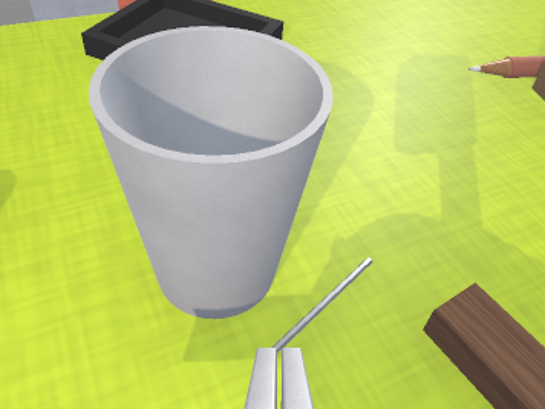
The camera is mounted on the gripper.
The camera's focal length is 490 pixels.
[request] Depth-wise, the block @ (530, 388) or the cup @ (215, 199): which comes first? Tell me briefly.
[reply] The cup, it seems.
[request] how much deeper in the frame is point (196, 354) than point (190, 161)
[cm] Round it. Tell me briefly.
[reply] by 6 cm
[request] Depth check: which is nearer the camera, point (531, 118) or point (193, 342)? Tell me briefly.
[reply] Point (193, 342), by the look of it.
[request] What's the depth of point (169, 339) in this frame? [cm] Round it. Tell me briefly.
[reply] 19 cm, roughly.
[request] Compute the depth of point (467, 365) in camera coordinates. [cm] Round it. Answer in a sentence.
[reply] It's about 18 cm away.
[request] Camera-to-point (458, 340) range? [cm] Round it. Tell me briefly.
[reply] Maybe 18 cm.
